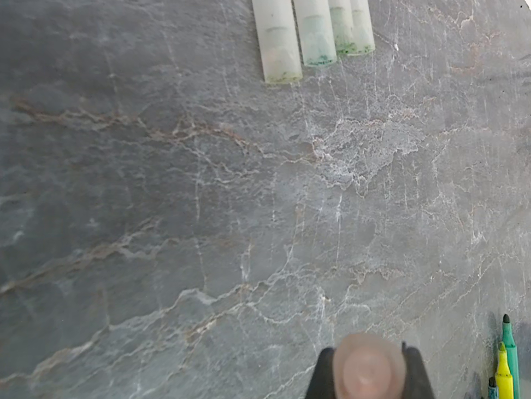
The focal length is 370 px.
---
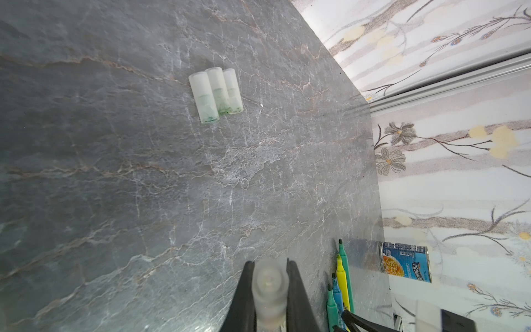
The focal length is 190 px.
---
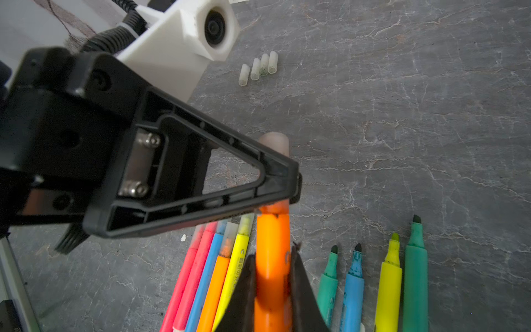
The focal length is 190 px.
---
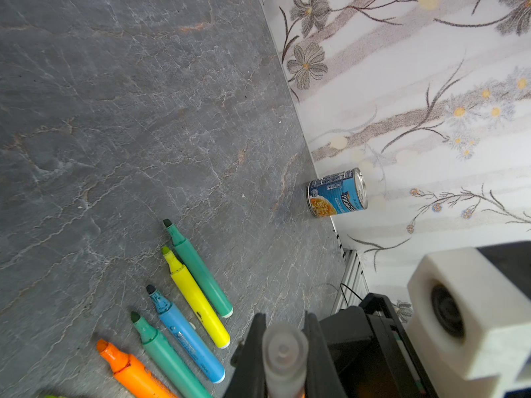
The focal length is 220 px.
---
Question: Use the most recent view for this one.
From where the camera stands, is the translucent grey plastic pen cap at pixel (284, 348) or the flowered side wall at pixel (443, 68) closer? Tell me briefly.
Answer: Closer: the translucent grey plastic pen cap

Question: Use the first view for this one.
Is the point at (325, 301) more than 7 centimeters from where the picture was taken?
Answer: Yes

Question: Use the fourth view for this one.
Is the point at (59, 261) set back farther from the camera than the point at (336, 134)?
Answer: No

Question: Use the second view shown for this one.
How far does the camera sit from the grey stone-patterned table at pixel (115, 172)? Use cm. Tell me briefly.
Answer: Maybe 11.0 centimeters.

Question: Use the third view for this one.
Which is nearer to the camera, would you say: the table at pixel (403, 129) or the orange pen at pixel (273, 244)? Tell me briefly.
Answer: That would be the orange pen.

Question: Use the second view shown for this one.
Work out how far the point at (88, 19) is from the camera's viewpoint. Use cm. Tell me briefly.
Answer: The camera is 10.9 centimeters from the point at (88, 19).

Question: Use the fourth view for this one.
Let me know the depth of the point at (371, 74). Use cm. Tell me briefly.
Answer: 49.6 centimeters or so.

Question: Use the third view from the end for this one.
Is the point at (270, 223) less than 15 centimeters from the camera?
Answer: No

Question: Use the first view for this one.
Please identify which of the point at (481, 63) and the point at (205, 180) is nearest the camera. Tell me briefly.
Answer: That would be the point at (205, 180).

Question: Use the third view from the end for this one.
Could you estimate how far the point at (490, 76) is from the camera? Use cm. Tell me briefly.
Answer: Depth: 54.6 centimeters.

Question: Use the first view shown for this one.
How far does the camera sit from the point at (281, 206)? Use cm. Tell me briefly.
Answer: Around 16.0 centimeters.

